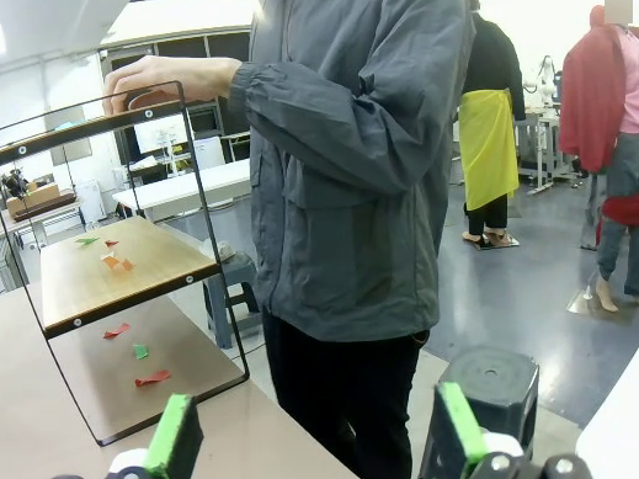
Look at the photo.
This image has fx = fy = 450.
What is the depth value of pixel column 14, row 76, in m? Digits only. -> 4.701
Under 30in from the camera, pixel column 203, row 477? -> yes
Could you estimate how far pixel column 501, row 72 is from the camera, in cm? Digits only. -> 261.7
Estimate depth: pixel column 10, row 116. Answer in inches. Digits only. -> 189.4
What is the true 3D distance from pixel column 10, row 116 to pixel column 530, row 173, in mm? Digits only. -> 6536
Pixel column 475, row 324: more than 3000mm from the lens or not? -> no
